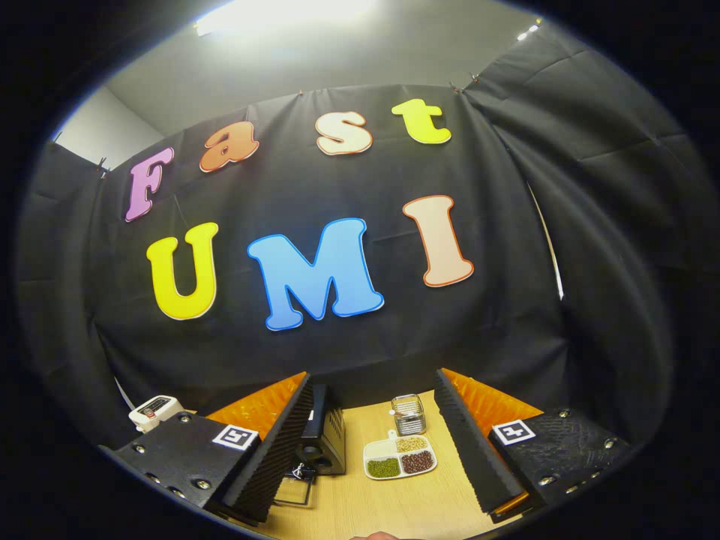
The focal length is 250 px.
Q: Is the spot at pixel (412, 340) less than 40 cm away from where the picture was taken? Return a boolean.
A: false
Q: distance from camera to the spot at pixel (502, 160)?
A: 73.4 cm
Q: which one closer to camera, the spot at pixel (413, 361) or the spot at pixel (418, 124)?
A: the spot at pixel (413, 361)
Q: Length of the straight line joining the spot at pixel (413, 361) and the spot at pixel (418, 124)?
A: 97.0 cm
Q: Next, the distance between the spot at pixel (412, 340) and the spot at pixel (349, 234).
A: 39.3 cm
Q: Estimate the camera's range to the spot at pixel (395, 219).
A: 70.0 cm
